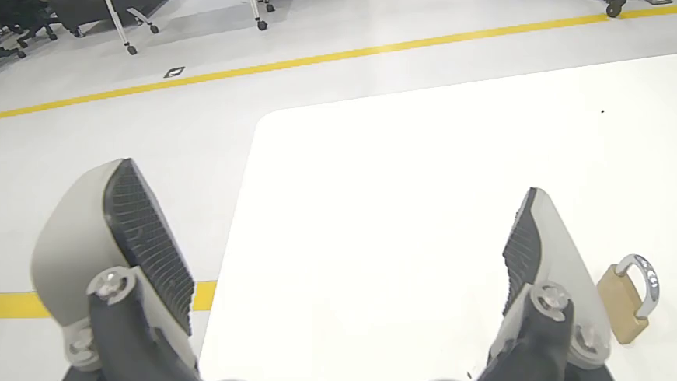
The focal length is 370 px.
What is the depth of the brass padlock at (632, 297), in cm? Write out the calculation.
True size ≈ 4.6 cm
Edge pixels: (619, 262), (644, 328)
Size in the image = √((644 − 619)² + (328 − 262)²) = 71 px
Depth = focal length × true size ÷ size in the image = 370 × 4.6 ÷ 71 = 24.0 cm
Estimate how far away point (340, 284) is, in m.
0.32
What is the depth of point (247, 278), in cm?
33.7
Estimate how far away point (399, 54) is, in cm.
206.5
